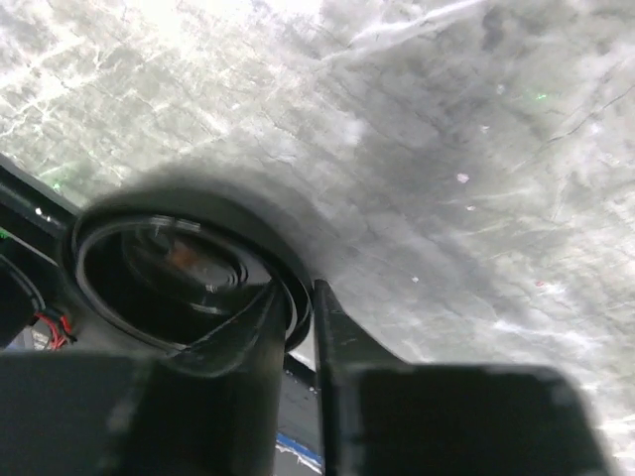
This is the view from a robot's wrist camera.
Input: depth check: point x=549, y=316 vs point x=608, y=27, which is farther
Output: The more distant is point x=549, y=316.
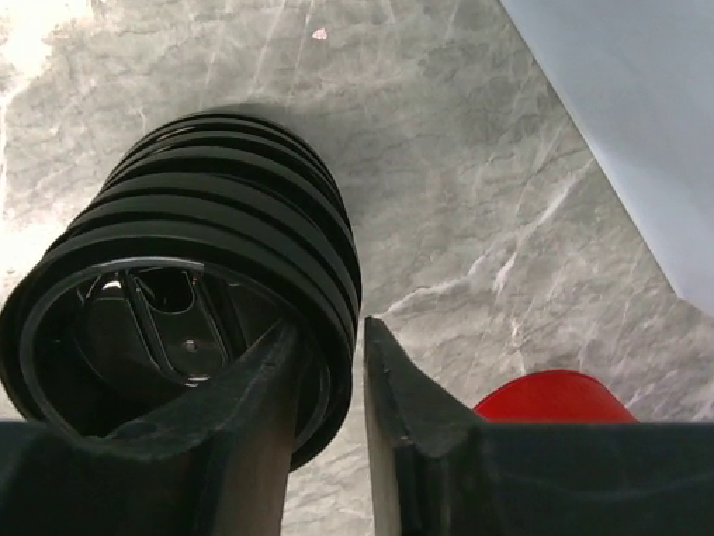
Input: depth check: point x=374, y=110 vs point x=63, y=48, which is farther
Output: The more distant is point x=374, y=110.
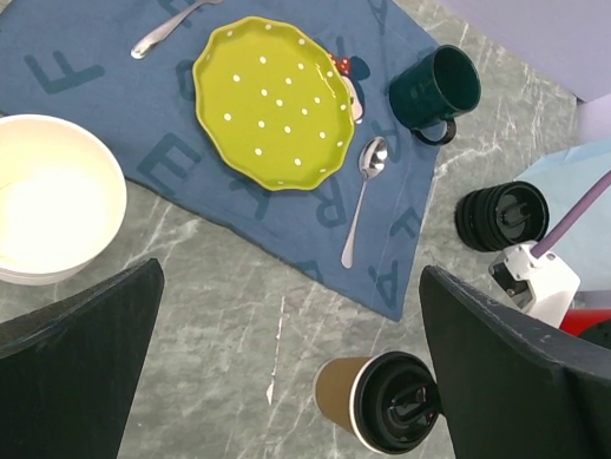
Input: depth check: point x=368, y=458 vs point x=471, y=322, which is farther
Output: The more distant is point x=368, y=458.
